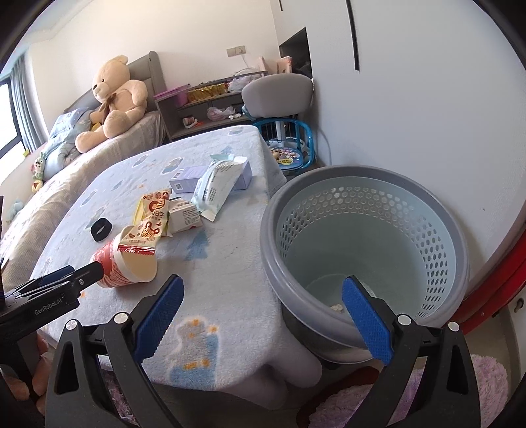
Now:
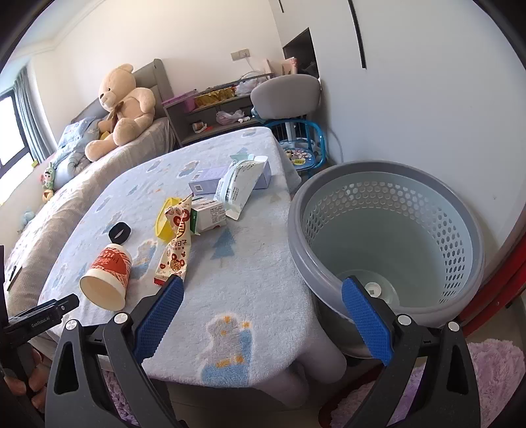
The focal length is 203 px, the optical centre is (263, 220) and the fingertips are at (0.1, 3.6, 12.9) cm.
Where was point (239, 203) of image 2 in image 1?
[216, 204]
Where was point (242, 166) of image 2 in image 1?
[221, 166]
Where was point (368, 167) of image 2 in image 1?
[351, 172]
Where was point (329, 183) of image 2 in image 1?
[309, 187]
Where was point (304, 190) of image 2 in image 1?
[280, 194]
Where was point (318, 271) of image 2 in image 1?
[285, 280]
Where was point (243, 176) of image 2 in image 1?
[221, 177]
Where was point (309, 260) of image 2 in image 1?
[277, 268]
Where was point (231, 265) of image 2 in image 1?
[203, 268]
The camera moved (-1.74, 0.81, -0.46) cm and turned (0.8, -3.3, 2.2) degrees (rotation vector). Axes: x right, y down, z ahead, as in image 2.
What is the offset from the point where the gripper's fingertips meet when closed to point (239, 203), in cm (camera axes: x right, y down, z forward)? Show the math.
In image 1: (216, 204)
Lens distortion: too large to triangulate
Estimated depth ≈ 30.1 cm
Right of the camera = (x − centre x) × depth ÷ focal length = (239 − 263) × 30.1 ÷ 203 = -3.6 cm
Down from the camera = (y − centre y) × depth ÷ focal length = (203 − 220) × 30.1 ÷ 203 = -2.5 cm
From the fingertips = (right, down, depth) − fingertips = (-3.6, -2.5, 30.1) − (0.1, 3.6, 12.9) = (-3.7, -6.1, 17.2) cm
Is that point where the fingertips would close? no
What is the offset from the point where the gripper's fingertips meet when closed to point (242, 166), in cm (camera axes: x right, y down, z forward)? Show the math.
In image 1: (221, 166)
Lens distortion: too large to triangulate
Estimated depth ≈ 29.7 cm
Right of the camera ≈ -3.1 cm
Down from the camera ≈ -8.2 cm
From the fingertips = (right, down, depth) − fingertips = (-3.1, -8.2, 29.7) − (0.1, 3.6, 12.9) = (-3.2, -11.8, 16.8) cm
Is that point where the fingertips would close? no
